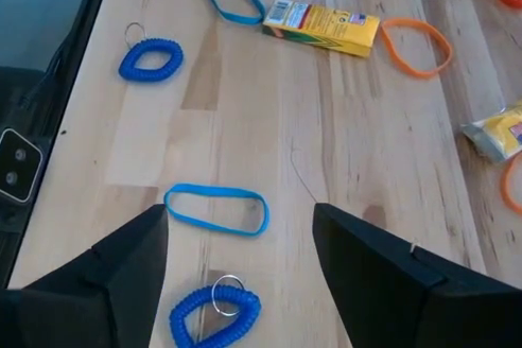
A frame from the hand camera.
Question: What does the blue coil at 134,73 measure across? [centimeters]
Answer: 5.3cm wide.

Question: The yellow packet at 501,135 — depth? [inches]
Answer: About 9.2in from the camera.

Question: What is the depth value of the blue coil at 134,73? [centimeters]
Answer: The camera is 30.1cm from the blue coil at 134,73.

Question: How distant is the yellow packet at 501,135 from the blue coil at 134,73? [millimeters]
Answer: That's roughly 281mm.

